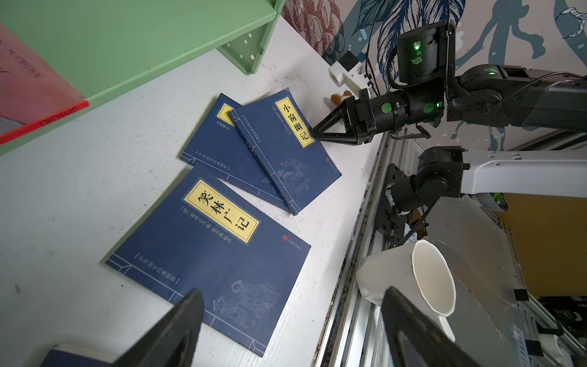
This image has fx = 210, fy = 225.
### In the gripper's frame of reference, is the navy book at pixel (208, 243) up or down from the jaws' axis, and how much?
Down by 8.5 centimeters

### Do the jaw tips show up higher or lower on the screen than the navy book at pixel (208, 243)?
Lower

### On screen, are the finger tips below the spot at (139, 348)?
No

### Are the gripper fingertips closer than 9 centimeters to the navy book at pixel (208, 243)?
No

